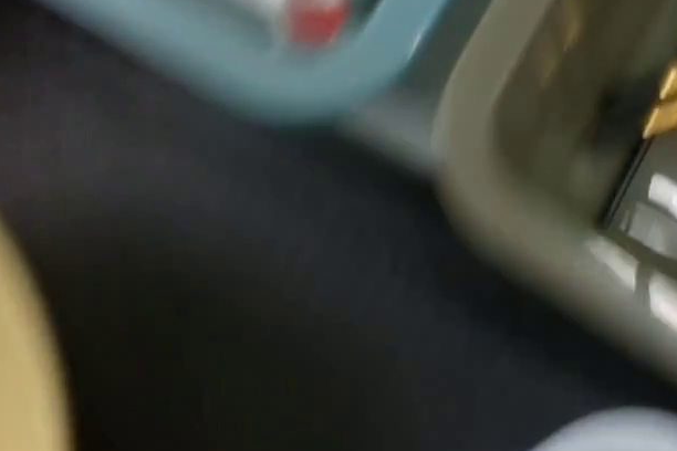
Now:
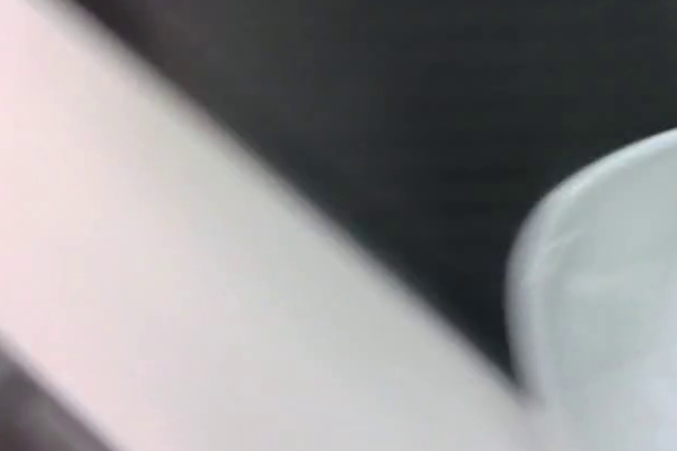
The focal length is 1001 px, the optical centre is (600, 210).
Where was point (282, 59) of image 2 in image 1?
out of view
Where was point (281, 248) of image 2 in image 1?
out of view
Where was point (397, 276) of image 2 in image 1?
out of view
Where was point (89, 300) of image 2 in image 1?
out of view
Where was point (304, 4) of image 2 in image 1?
out of view
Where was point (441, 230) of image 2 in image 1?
out of view
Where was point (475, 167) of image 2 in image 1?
out of view
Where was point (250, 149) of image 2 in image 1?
out of view
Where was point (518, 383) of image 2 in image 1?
out of view
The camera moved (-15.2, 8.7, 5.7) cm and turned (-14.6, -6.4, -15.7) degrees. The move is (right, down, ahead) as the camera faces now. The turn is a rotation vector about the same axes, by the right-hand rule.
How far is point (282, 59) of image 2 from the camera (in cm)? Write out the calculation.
In image 1: out of view, so can't triangulate
Depth ≈ 30.5 cm
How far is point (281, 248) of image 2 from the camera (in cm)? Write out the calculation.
In image 1: out of view, so can't triangulate
Depth ≈ 31.2 cm
